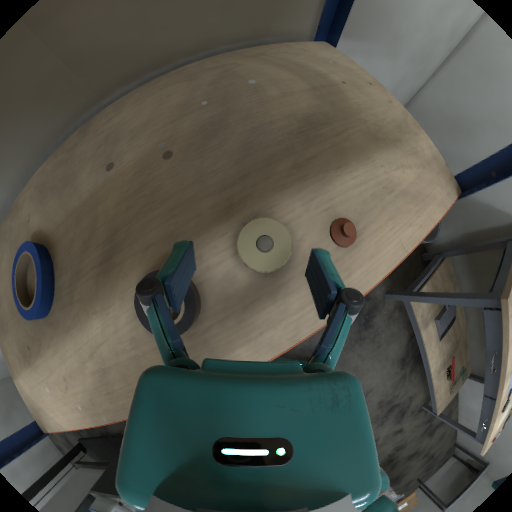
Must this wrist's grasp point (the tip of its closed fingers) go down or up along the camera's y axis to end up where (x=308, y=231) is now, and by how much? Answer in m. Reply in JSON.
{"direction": "up", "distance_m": 0.029}

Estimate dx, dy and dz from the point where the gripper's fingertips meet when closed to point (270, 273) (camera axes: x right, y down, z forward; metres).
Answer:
(0.017, 0.011, 0.052)

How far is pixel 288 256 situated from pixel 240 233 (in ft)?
0.16

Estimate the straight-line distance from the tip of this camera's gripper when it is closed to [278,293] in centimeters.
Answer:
6.4

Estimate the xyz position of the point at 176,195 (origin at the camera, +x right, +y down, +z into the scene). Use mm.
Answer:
(-83, -63, 193)

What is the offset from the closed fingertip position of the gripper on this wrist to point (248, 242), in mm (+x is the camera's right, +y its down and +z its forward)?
(-4, -17, 43)

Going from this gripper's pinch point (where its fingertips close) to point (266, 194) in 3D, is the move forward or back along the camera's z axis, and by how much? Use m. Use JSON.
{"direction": "forward", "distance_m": 0.061}

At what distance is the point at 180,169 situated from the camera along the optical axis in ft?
0.65

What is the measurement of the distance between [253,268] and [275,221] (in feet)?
0.15

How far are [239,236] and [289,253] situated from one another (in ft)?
0.15

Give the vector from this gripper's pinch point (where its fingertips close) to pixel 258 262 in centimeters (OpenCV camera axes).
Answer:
(0.5, 0.1, 4.1)

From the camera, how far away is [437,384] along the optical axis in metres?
0.85

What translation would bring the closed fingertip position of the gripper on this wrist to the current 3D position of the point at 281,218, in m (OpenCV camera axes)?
(0.028, -0.042, 0.059)

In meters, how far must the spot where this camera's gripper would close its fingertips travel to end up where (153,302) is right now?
0.07

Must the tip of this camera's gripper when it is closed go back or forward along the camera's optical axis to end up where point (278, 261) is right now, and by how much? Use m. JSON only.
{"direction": "forward", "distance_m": 0.042}

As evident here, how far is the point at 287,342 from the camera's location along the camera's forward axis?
0.18 meters

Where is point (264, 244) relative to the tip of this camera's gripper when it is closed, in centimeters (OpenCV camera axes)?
(1.0, -1.5, 4.2)

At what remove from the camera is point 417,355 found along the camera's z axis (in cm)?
111.8

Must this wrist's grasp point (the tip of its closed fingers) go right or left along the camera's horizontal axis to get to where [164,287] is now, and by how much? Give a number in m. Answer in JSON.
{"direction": "left", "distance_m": 0.048}

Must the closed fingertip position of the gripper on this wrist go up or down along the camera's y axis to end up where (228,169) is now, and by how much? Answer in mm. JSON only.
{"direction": "up", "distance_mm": 97}
